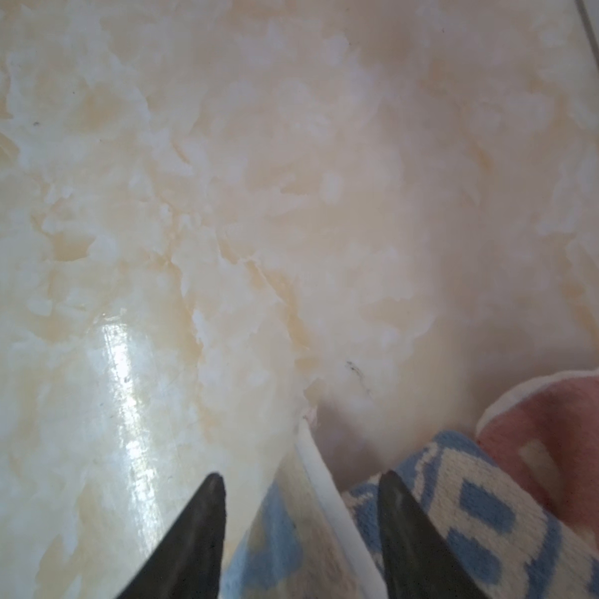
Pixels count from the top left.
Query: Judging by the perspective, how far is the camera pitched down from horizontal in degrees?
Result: 78°
